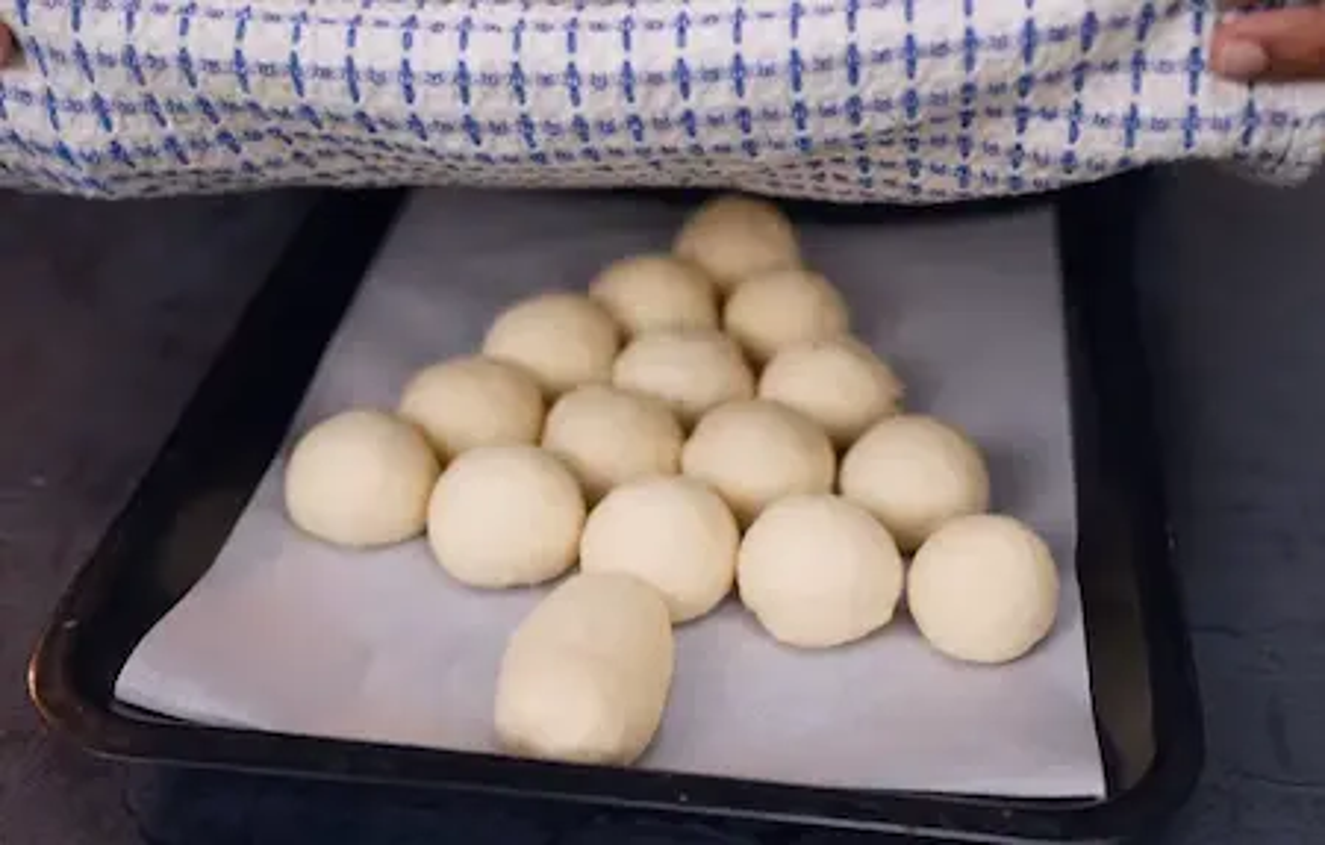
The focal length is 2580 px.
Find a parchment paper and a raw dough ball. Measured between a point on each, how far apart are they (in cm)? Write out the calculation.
Parchment paper: at (728, 669), depth ≈ 75.1 cm
Raw dough ball: at (587, 672), depth ≈ 71.4 cm
Difference in the image plane ≈ 4.0 cm
Depth difference = 75.1 - 71.4 = 3.7 cm
Straight-line distance = sqrt(difference in the image plane^2 + depth difference^2) = sqrt(4.0^2 + 3.7^2) = 5.4 cm
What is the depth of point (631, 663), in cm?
72.3
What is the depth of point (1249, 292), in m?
0.91
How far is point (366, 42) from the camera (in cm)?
70.5
